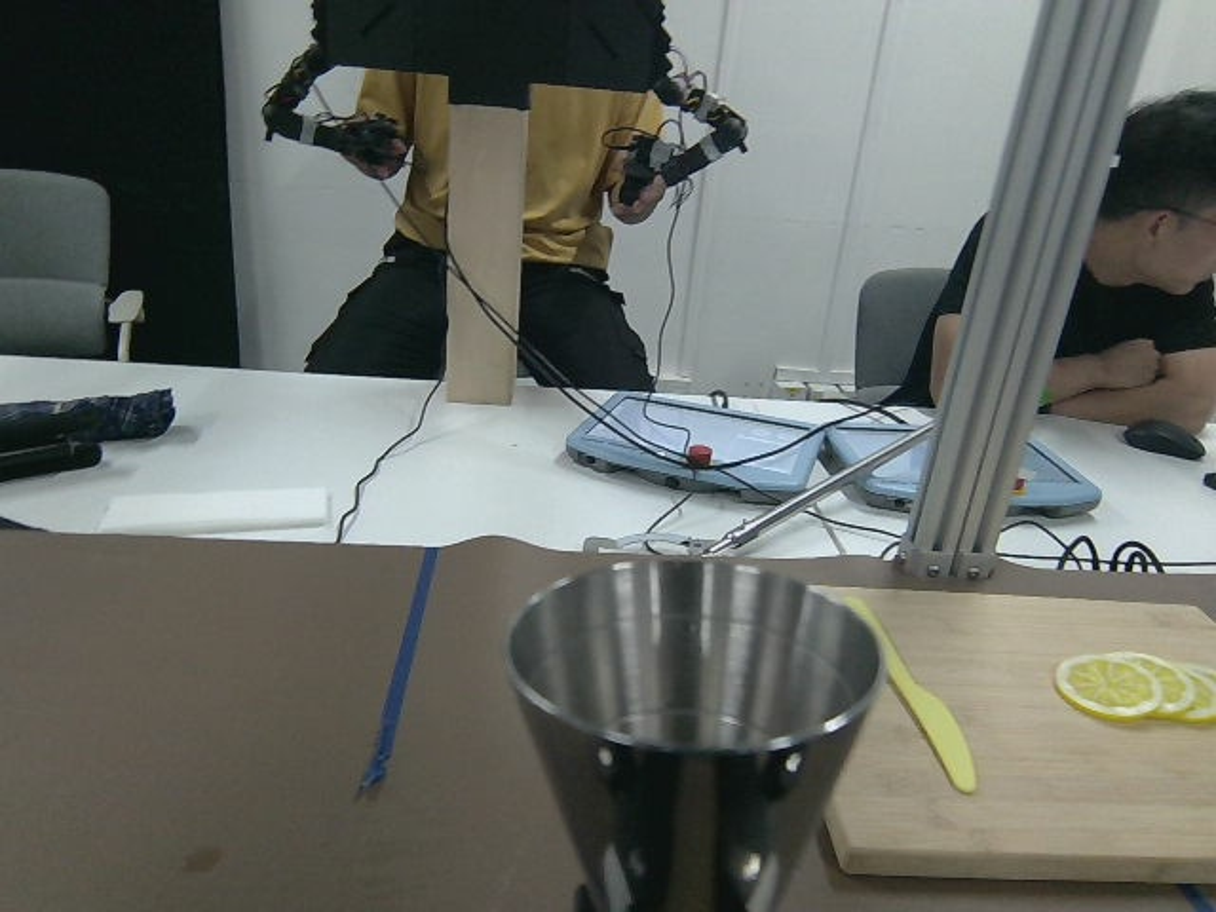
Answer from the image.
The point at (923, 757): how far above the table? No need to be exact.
2 centimetres
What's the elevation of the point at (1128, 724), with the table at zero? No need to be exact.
2 centimetres
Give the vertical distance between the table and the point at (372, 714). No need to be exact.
0 centimetres
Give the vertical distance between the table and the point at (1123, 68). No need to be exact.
37 centimetres
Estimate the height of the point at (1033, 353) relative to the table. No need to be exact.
19 centimetres
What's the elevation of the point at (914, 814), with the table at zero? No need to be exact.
2 centimetres
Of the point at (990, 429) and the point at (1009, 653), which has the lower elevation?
the point at (1009, 653)
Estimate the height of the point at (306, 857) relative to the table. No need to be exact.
0 centimetres
